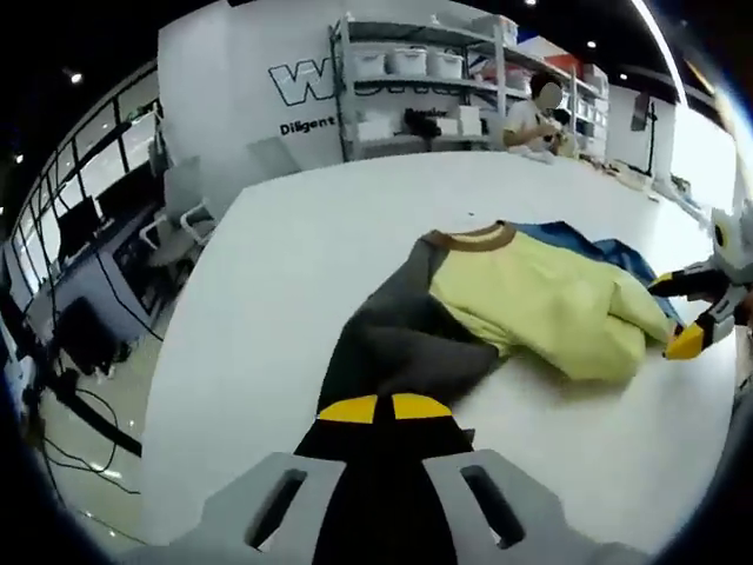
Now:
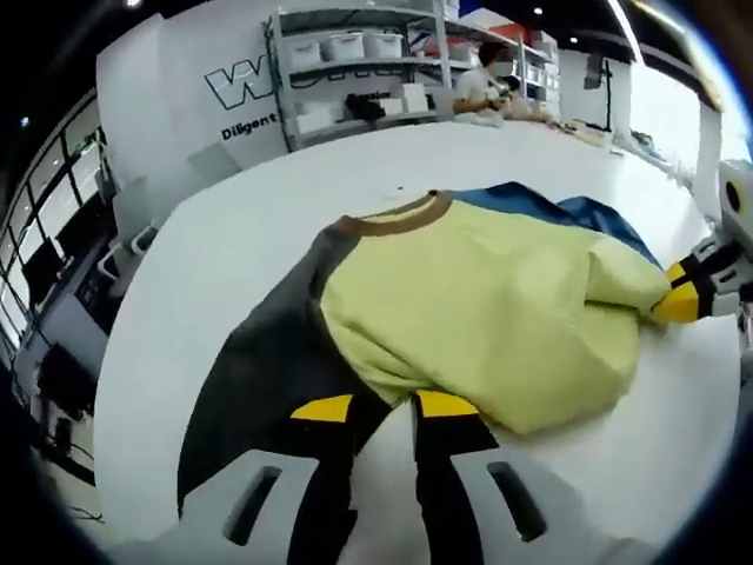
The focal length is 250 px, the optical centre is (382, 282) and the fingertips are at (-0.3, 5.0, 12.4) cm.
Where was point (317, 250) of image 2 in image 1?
[419, 254]
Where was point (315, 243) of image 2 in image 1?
[415, 249]
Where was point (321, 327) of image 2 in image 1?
[437, 311]
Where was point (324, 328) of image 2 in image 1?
[439, 312]
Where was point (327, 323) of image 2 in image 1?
[445, 306]
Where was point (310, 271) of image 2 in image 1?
[416, 270]
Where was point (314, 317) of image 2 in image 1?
[432, 300]
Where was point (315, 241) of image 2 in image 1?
[415, 248]
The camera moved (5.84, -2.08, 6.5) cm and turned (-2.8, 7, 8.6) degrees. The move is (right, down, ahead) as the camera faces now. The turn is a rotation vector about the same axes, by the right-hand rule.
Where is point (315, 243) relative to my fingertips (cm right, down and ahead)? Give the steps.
Same point in image 1: (415, 249)
Lens distortion: small
With the camera's turn undone = (415, 249) rotated by (2.8, -7, -8.6) degrees = (378, 235)
Disparity in x = 378 - 315 = 63 px
Pixels from centre = 378 - 382 = -4 px
Depth = (focal length * move right - pixels from centre * move ahead) / disparity = (250 * 5.84 - (-4) * 6.5) / 63 = (1460 - (-26)) / 63 = 1486 / 63 = 23.6 cm
Right of the camera ~ -6.5 cm
Down from the camera ~ -3.8 cm
From the fingertips = (right, down, depth) - fingertips = (-6.5, -3.8, 23.6) - (-0.3, 5.0, 12.4) = (-6.2, -8.8, 11.2) cm
Would the fingertips close on that exact spot? no
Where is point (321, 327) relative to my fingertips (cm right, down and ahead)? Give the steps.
Same point in image 1: (437, 311)
Lens distortion: small
With the camera's turn undone = (437, 311) rotated by (2.8, -7, -8.6) degrees = (408, 292)
Disparity in x = 408 - 321 = 87 px
Pixels from centre = 408 - 382 = 26 px
Depth = (focal length * move right - pixels from centre * move ahead) / disparity = (250 * 5.84 - 26 * 6.5) / 87 = (1460 - 169) / 87 = 1291 / 87 = 14.8 cm
Right of the camera ~ -3.7 cm
Down from the camera ~ 2.8 cm
From the fingertips = (right, down, depth) - fingertips = (-3.7, 2.8, 14.8) - (-0.3, 5.0, 12.4) = (-3.4, -2.2, 2.4) cm
Would the fingertips close on that exact spot? no
